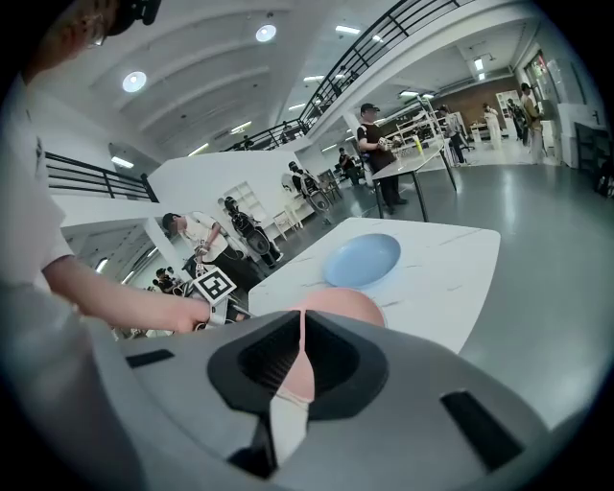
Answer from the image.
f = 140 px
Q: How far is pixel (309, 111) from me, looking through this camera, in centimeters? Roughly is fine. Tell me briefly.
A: The distance between the lens and pixel (309, 111) is 468 centimeters.
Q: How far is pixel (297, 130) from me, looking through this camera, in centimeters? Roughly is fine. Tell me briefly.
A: The distance between the lens and pixel (297, 130) is 537 centimeters.
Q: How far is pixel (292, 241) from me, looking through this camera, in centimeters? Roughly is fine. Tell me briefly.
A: The distance between the lens and pixel (292, 241) is 360 centimeters.
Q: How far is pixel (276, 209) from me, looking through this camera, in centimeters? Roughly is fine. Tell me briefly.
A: The distance between the lens and pixel (276, 209) is 391 centimeters.
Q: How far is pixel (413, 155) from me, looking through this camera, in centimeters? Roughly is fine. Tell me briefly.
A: The distance between the lens and pixel (413, 155) is 143 centimeters.
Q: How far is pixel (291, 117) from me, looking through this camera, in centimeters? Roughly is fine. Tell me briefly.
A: The distance between the lens and pixel (291, 117) is 637 centimeters.
